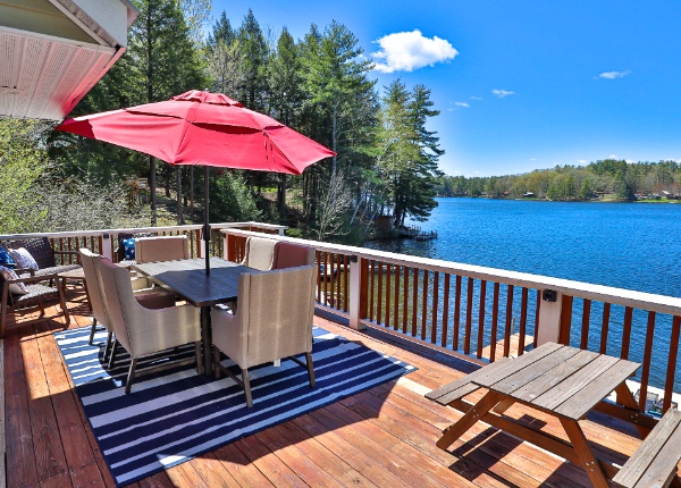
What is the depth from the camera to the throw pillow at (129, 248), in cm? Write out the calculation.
Edges: (128, 238), (129, 260)
True size across the view ≈ 30.6 cm
Size in pixels = √((129 - 128)² + (260 - 238)²) = 22 px
Focal length ≈ 400 px
Distance from the camera = focal length × true size / size in pixels = 400 × 30.6 / 22 = 556.4 cm
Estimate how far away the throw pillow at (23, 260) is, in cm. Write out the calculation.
Edges: (8, 248), (38, 269)
True size across the view ≈ 40.7 cm
Size in pixels = √((38 - 8)² + (269 - 248)²) = 37 px
Distance from the camera = focal length × true size / size in pixels = 400 × 40.7 / 37 = 440.0 cm
